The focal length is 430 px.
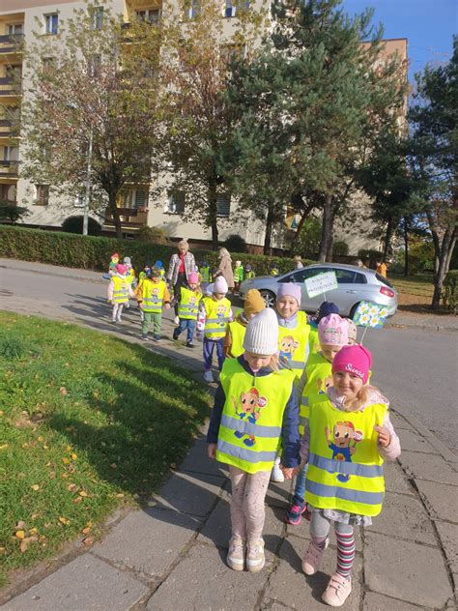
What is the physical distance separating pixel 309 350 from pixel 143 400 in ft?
6.52

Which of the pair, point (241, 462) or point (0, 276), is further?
point (0, 276)

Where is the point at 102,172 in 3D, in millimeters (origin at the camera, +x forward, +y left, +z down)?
(22359, 6483, -6831)

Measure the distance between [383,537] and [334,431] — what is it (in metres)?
1.18

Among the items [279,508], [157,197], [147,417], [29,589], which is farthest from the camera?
[157,197]

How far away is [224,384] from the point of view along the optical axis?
277 cm

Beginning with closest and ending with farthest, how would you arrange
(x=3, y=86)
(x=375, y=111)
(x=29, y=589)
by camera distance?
(x=29, y=589) < (x=375, y=111) < (x=3, y=86)

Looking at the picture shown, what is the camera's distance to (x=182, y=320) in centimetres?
829

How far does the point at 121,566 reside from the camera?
256 centimetres

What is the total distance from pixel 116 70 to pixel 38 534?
23067 millimetres

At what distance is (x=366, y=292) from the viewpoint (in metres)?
12.4

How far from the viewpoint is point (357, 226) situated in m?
29.7

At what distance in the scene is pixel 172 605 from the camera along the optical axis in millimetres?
2326

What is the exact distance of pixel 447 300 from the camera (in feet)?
49.5

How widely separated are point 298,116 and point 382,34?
5071 mm

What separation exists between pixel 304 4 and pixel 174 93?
6.35 metres

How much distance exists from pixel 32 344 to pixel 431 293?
19972 mm

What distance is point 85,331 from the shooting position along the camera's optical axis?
307 inches

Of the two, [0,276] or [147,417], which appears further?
[0,276]

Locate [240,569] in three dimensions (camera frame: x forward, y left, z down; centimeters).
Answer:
(263, -7, 160)

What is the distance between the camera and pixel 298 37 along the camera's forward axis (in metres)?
17.4

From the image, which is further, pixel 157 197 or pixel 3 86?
pixel 3 86

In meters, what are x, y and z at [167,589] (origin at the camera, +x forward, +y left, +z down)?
(2.43, 0.34, 1.58)
